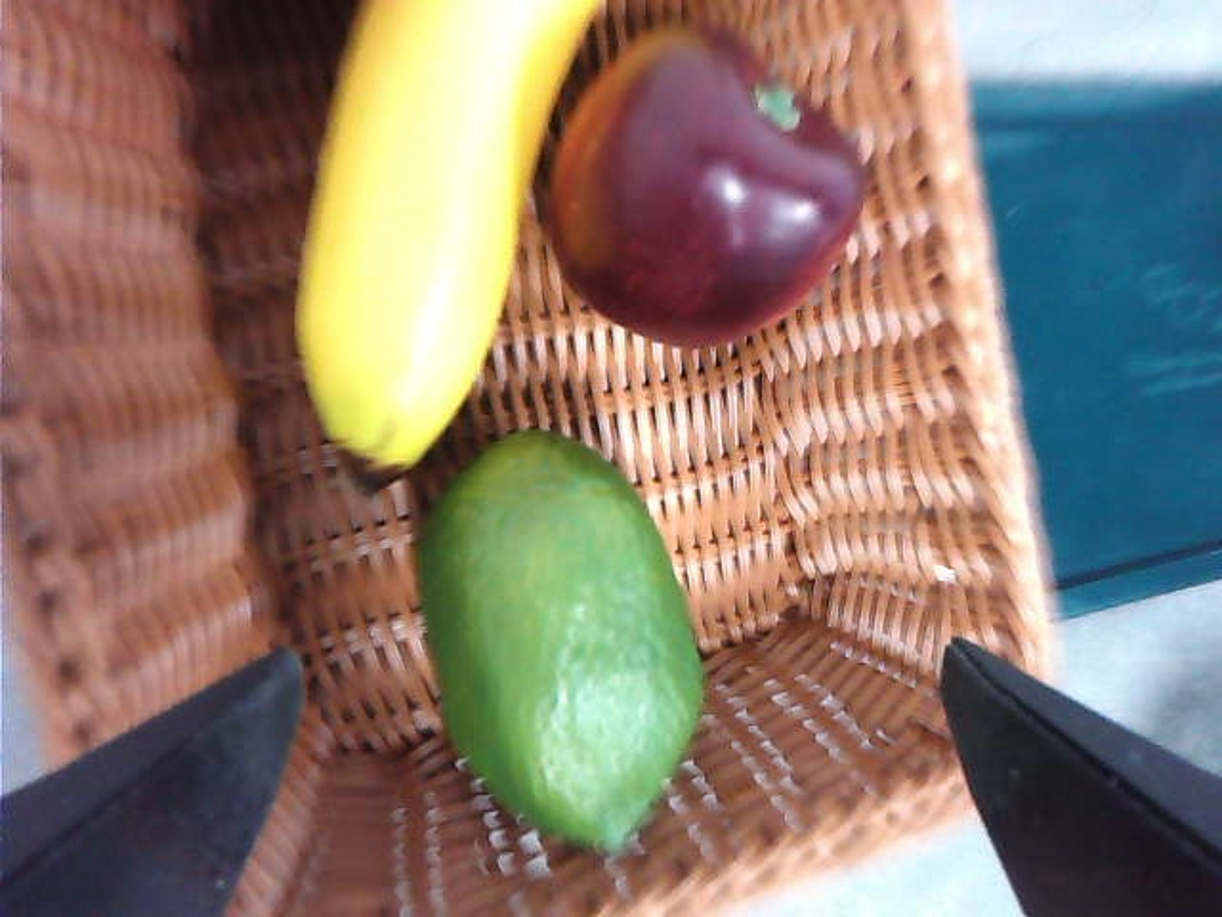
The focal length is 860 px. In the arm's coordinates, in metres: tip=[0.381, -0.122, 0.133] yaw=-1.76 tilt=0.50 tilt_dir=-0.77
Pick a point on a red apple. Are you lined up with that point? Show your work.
Red apple: at (707, 201)
Where the gripper would land: (565, 627)
Error right in the picture ≈ 0.026 m
Error up in the picture ≈ 0.081 m
Picture right, in the arm's axes = (cos(yaw), sin(yaw)) = (cos(-1.76), sin(-1.76)) = (-0.188, -0.982)
Picture up, in the arm's axes = (-sin(yaw), cos(yaw)) = (0.982, -0.188)
Move = error right × picture right + error up × picture up = 0.026 × (-0.188, -0.982) + 0.081 × (0.982, -0.188) = (0.075, -0.041) m
New position = tip + move = (0.381, -0.122) + (0.075, -0.041) = (0.456, -0.163) m
Distance to move = √(0.075² + (-0.041)²) = 0.085 m
Lined up (within 0.02 m)? 0.085 ≥ 0.02, so no
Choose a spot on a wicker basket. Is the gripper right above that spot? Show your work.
Wicker basket: at (825, 467)
Where the gripper would land: (565, 627)
Error right in the picture ≈ 0.077 m
Error up in the picture ≈ 0.032 m
Picture right, in the arm's axes = (cos(yaw), sin(yaw)) = (cos(-1.76), sin(-1.76)) = (-0.188, -0.982)
Picture up, in the arm's axes = (-sin(yaw), cos(yaw)) = (0.982, -0.188)
Move = error right × picture right + error up × picture up = 0.077 × (-0.188, -0.982) + 0.032 × (0.982, -0.188) = (0.017, -0.082) m
New position = tip + move = (0.381, -0.122) + (0.017, -0.082) = (0.398, -0.204) m
Distance to move = √(0.017² + (-0.082)²) = 0.084 m
Lined up (within 0.02 m)? 0.084 ≥ 0.02, so no
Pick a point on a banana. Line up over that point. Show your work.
Banana: at (447, 86)
Where the gripper would land: (565, 627)
Error right in the picture ≈ -0.021 m
Error up in the picture ≈ 0.106 m
Picture right, in the arm's axes = (cos(yaw), sin(yaw)) = (cos(-1.76), sin(-1.76)) = (-0.188, -0.982)
Picture up, in the arm's axes = (-sin(yaw), cos(yaw)) = (0.982, -0.188)
Move = error right × picture right + error up × picture up = -0.021 × (-0.188, -0.982) + 0.106 × (0.982, -0.188) = (0.108, 0.001) m
New position = tip + move = (0.381, -0.122) + (0.108, 0.001) = (0.489, -0.121) m
Distance to move = √(0.108² + 0.001²) = 0.108 m
Lined up to begin with (within 0.02 m)? 0.108 ≥ 0.02, so no
